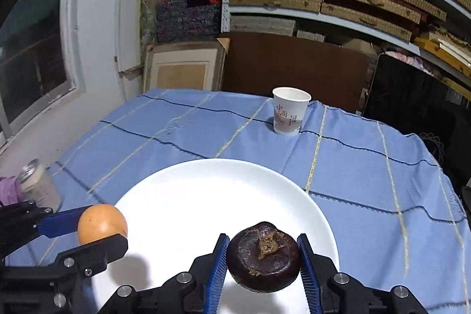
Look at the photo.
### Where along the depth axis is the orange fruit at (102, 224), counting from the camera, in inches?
4.0 in

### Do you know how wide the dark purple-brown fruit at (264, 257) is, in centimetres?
3.9 cm

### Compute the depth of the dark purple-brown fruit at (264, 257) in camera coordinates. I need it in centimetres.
10.1 cm

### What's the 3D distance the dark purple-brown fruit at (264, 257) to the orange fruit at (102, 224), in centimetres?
10.4 cm

